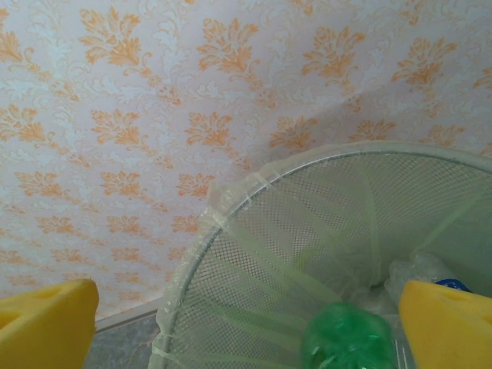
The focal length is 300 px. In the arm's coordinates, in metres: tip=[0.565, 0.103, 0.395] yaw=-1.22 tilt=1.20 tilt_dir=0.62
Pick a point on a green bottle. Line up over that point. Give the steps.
Green bottle: pixel (346, 337)
Where the gripper would land: (380, 355)
Gap right in the image ≈ -0.017 m
Gap up in the image ≈ 0.011 m
Image right, in the arm's axes = (cos(yaw), sin(yaw)) = (cos(-1.22), sin(-1.22)) = (0.344, -0.939)
Image up, in the arm's axes = (-sin(yaw), cos(yaw)) = (0.939, 0.344)
Move = gap right × image right + gap up × image up = -0.017 × (0.344, -0.939) + 0.011 × (0.939, 0.344) = (0.004, 0.020) m
New position = tip + move = (0.565, 0.103) + (0.004, 0.020) = (0.569, 0.123) m
Length of the move = √(0.004² + 0.020²) = 0.02040 m
Lined up already (within 0.02 m)? 0.02040 ≥ 0.02, so no
